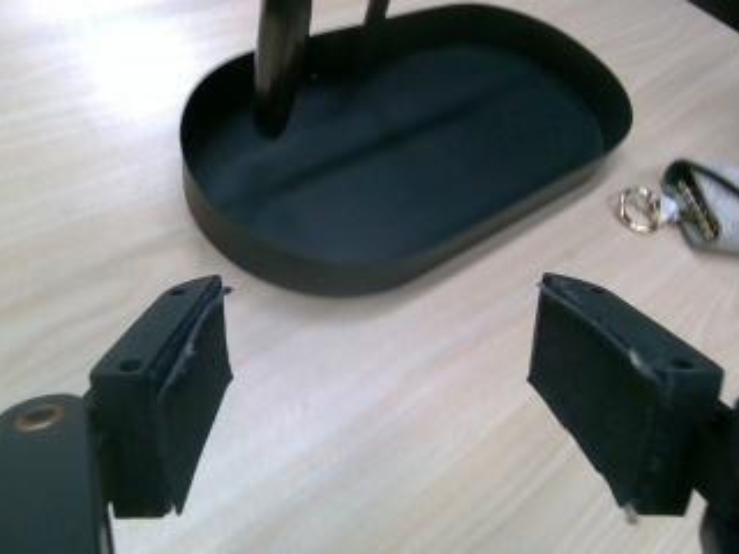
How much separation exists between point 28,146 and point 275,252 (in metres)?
0.147

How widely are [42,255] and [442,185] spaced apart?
8.14 inches

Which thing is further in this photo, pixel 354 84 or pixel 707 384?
pixel 354 84

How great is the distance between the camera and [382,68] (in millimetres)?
339

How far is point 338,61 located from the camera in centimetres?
31.5

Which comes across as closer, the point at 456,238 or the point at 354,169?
the point at 456,238

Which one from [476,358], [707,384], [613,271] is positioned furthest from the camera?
[613,271]

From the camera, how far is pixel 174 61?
30.0cm

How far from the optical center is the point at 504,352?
24.0 centimetres

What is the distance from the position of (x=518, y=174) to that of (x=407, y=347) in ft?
0.477

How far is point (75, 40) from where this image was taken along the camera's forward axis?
11.46 inches

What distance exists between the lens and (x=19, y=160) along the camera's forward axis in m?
0.234

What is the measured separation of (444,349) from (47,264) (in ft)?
0.591

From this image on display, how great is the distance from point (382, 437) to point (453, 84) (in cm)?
24.9

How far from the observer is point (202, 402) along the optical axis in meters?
0.085

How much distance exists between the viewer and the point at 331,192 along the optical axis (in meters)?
0.269

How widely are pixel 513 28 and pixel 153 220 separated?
29.6 centimetres

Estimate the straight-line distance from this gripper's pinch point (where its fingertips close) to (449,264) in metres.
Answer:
0.154

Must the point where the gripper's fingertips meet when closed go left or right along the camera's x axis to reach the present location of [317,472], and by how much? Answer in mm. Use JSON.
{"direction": "left", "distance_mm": 21}

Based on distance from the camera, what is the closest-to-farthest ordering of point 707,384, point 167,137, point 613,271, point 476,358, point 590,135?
1. point 707,384
2. point 476,358
3. point 167,137
4. point 613,271
5. point 590,135

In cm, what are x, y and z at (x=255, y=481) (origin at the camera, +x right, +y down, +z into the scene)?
(-4.3, 7.6, 18.3)

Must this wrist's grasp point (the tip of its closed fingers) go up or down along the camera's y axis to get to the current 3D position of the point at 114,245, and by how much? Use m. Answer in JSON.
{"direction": "up", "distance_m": 0.022}

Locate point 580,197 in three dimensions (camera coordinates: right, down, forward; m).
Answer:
(0.128, -0.049, 0.315)

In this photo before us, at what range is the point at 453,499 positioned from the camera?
19.7 centimetres

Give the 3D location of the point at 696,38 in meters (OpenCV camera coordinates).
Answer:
(0.300, -0.220, 0.482)

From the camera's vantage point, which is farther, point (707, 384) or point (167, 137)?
point (167, 137)

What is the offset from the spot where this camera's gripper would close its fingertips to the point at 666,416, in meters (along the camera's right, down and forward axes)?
(0.040, 0.012, -0.042)
